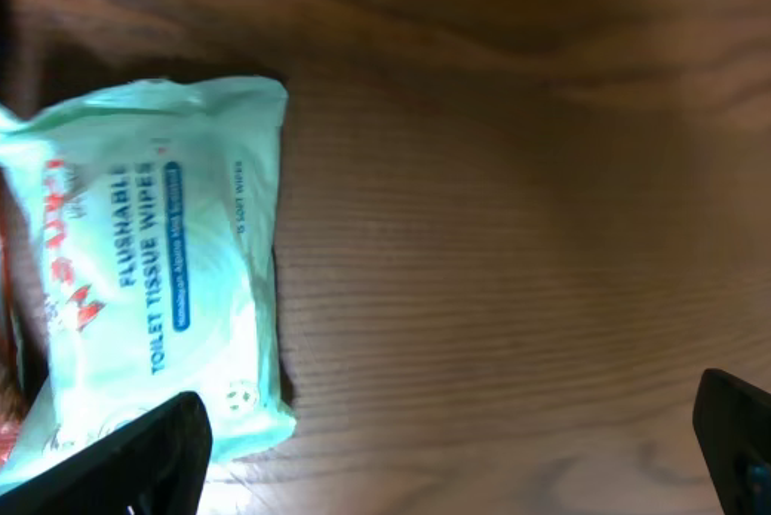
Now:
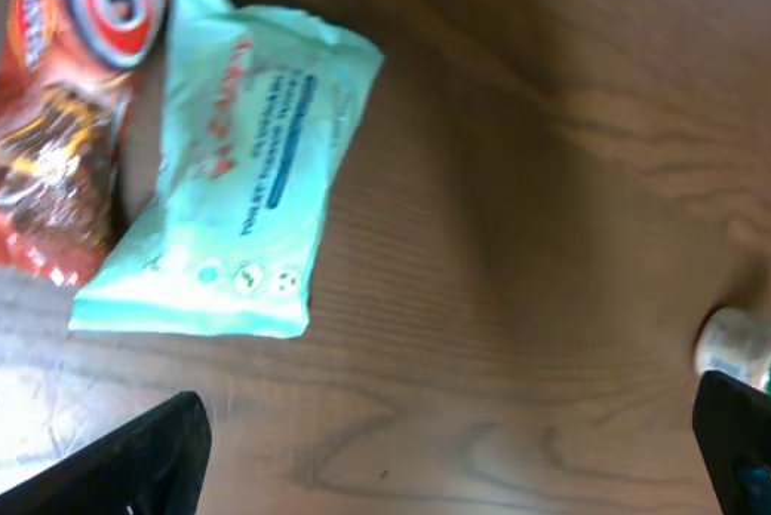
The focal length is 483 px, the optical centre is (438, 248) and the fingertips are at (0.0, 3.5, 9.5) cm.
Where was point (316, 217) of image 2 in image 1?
[251, 318]
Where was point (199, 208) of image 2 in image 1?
[79, 367]
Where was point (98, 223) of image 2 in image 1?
out of view
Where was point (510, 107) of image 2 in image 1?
[496, 90]
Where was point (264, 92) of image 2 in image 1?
[108, 208]
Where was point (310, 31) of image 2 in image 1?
[165, 100]
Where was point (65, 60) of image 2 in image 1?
out of view
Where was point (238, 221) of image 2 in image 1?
[142, 360]
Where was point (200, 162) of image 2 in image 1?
[55, 318]
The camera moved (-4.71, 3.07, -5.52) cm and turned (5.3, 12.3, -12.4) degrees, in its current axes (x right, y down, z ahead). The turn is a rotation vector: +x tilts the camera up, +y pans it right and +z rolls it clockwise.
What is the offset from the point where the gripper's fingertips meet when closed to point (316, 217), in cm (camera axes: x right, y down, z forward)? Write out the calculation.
Match in image 1: (251, 318)
Lens distortion: small
Corrected for the turn = (251, 318) rotated by (-5.3, -12.3, 12.4) degrees = (97, 315)
Shift in x = 97 − 316 = -219 px
Pixels from centre = 97 − 438 = -341 px
Depth = (focal length × move right − pixels from centre × move ahead) ÷ shift = (483 × (-4.71) − (-341) × (-5.52)) ÷ (-219) = (-2274.93 − 1882.32) ÷ (-219) = -4157.25 ÷ (-219) = 19.0 cm
Right of the camera = (x − centre x) × depth ÷ focal length = (316 − 438) × 19.0 ÷ 483 = -4.8 cm
Down from the camera = (y − centre y) × depth ÷ focal length = (217 − 248) × 19.0 ÷ 483 = -1.2 cm
From the fingertips = (right, down, depth) − fingertips = (-4.8, -1.2, 19.0) − (0.0, 3.5, 9.5) = (-4.8, -4.7, 9.5) cm
Between the fingers? no
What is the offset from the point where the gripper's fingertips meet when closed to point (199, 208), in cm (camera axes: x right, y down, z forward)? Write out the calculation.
Match in image 1: (79, 367)
Lens distortion: small
Corrected for the turn = (79, 367) rotated by (-5.3, -12.3, 12.4) degrees = (-157, 334)
Shift in x = -157 − 199 = -356 px
Pixels from centre = -157 − 438 = -595 px
Depth = (focal length × move right − pixels from centre × move ahead) ÷ shift = (483 × (-4.71) − (-595) × (-5.52)) ÷ (-356) = (-2274.93 − 3284.4) ÷ (-356) = -5559.33 ÷ (-356) = 15.6 cm
Right of the camera = (x − centre x) × depth ÷ focal length = (199 − 438) × 15.6 ÷ 483 = -7.7 cm
Down from the camera = (y − centre y) × depth ÷ focal length = (208 − 248) × 15.6 ÷ 483 = -1.3 cm
From the fingertips = (right, down, depth) − fingertips = (-7.7, -1.3, 15.6) − (0.0, 3.5, 9.5) = (-7.7, -4.8, 6.1) cm
Between the fingers? no
